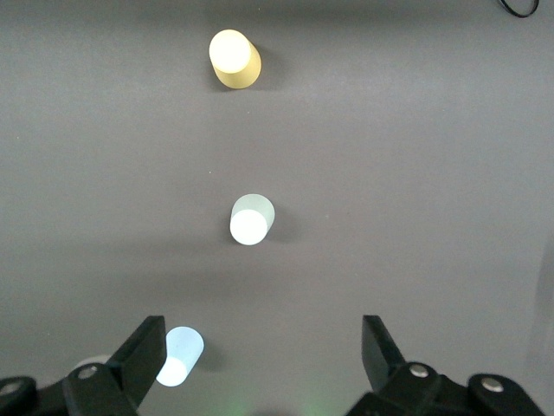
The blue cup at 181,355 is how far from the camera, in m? About 0.572m
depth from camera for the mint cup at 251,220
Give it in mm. About 493mm
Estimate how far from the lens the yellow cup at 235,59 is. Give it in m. About 0.457m
